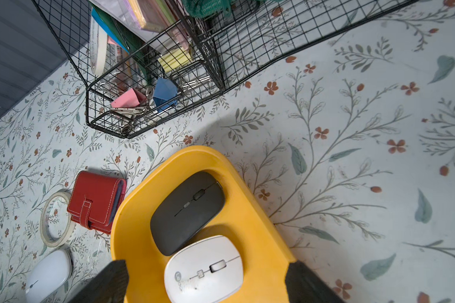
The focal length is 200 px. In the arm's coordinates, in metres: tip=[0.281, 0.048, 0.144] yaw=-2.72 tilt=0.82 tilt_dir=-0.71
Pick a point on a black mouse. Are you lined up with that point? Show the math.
Black mouse: pixel (194, 202)
Going straight down, the gripper lands at: (261, 240)
Error right in the picture ≈ -0.071 m
Error up in the picture ≈ 0.038 m
Picture right, in the arm's axes = (cos(yaw), sin(yaw)) = (cos(-2.72), sin(-2.72)) = (-0.912, -0.409)
Picture up, in the arm's axes = (-sin(yaw), cos(yaw)) = (0.409, -0.912)
Move = error right × picture right + error up × picture up = -0.071 × (-0.912, -0.409) + 0.038 × (0.409, -0.912) = (0.080, -0.006) m
Goal = tip + move = (0.281, 0.048) + (0.080, -0.006) = (0.361, 0.042) m
Length of the move = √(0.080² + (-0.006)²) = 0.080 m
Lined up (within 0.02 m)? 0.080 ≥ 0.02, so no
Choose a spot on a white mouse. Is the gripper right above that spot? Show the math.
White mouse: pixel (204, 275)
Going straight down, the gripper lands at: (261, 240)
Error right in the picture ≈ -0.055 m
Error up in the picture ≈ -0.031 m
Picture right, in the arm's axes = (cos(yaw), sin(yaw)) = (cos(-2.72), sin(-2.72)) = (-0.912, -0.409)
Picture up, in the arm's axes = (-sin(yaw), cos(yaw)) = (0.409, -0.912)
Move = error right × picture right + error up × picture up = -0.055 × (-0.912, -0.409) + (-0.031) × (0.409, -0.912) = (0.037, 0.051) m
Goal = tip + move = (0.281, 0.048) + (0.037, 0.051) = (0.318, 0.099) m
Length of the move = √(0.037² + 0.051²) = 0.063 m
Lined up (within 0.02 m)? 0.063 ≥ 0.02, so no
